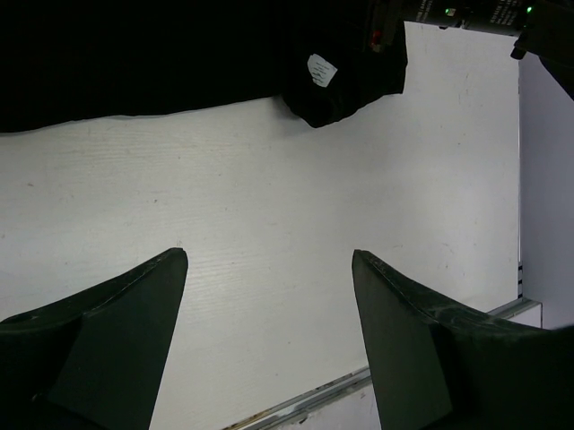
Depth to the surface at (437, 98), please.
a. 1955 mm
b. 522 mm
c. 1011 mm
b
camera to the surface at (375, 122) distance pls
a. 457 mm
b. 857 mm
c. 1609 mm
a
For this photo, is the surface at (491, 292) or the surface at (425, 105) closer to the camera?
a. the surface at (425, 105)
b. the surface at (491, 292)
a
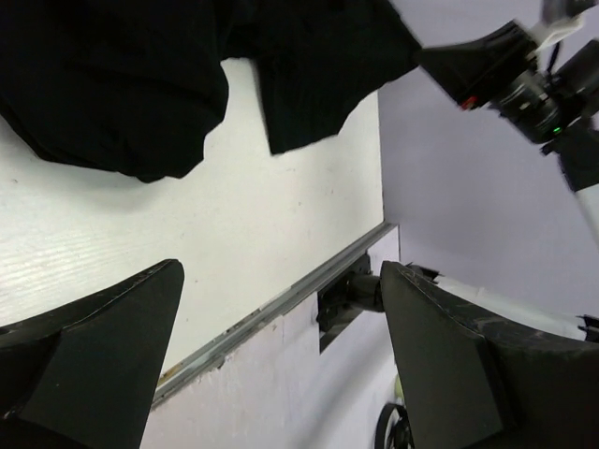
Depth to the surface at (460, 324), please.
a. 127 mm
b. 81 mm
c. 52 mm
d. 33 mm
b
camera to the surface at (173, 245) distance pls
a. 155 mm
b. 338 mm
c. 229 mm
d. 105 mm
b
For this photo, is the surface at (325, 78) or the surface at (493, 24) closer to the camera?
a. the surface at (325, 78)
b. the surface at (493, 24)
a
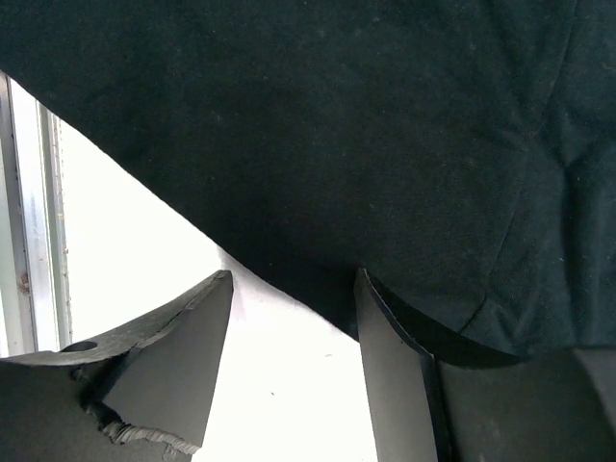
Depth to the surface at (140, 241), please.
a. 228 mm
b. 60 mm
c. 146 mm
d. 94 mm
c
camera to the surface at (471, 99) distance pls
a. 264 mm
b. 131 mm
b
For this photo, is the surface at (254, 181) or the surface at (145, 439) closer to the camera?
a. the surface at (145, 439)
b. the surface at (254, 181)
a
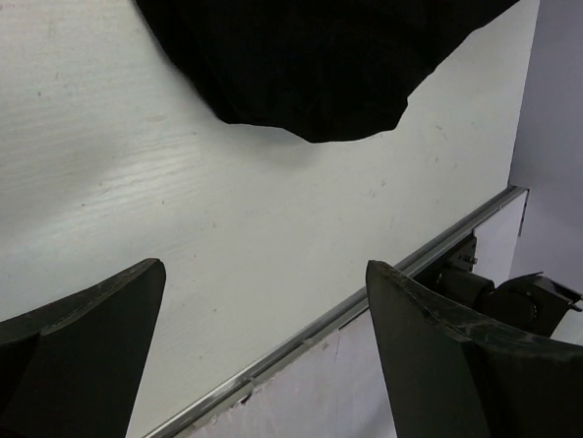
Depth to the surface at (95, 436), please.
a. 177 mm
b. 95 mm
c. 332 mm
b
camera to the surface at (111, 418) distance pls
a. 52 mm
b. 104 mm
b
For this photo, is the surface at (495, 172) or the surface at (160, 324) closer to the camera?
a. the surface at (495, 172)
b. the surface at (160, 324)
b
